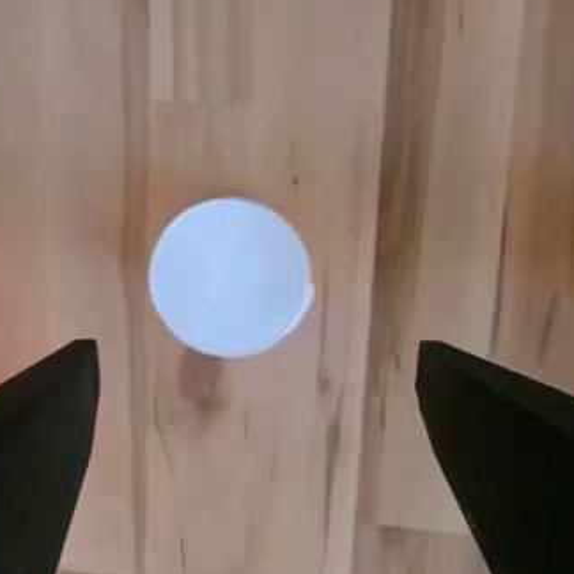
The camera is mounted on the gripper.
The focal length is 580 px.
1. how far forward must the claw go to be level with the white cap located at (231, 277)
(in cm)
about 5.3 cm
